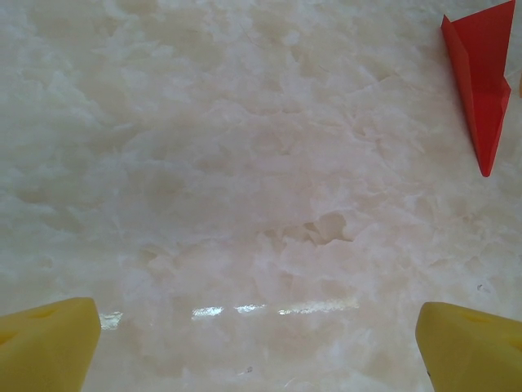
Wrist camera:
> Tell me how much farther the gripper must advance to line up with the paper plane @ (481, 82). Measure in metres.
Close to 0.310 metres.
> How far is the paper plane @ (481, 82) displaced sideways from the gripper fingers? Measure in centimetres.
Roughly 25.0 centimetres to the right for the paper plane @ (481, 82).
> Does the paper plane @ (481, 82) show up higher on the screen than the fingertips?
Yes.
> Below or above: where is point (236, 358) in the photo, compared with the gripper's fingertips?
In the photo, point (236, 358) is below the gripper's fingertips.
